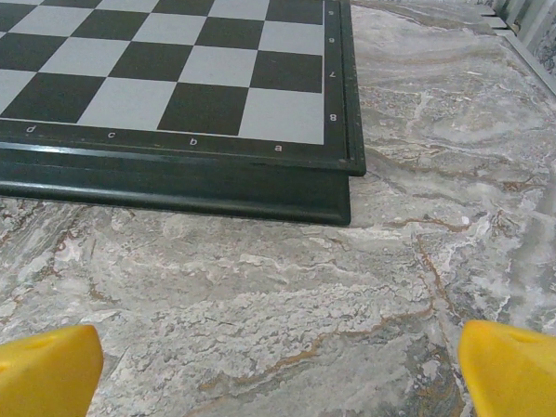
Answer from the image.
From the camera, how far is the spot at x=168, y=394? ~14 centimeters
From the camera, how far is the spot at x=532, y=232? ~19 centimeters
From the camera, how far is the spot at x=294, y=255? ~18 centimeters
